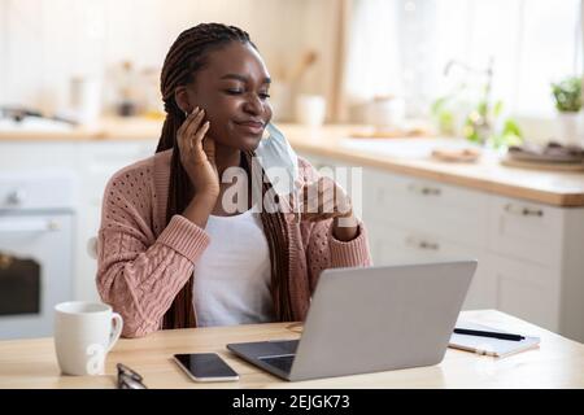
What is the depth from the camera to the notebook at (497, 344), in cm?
165.1
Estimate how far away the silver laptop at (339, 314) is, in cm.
146.1
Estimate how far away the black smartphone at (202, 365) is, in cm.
147.4
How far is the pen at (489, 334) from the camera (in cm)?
171.1
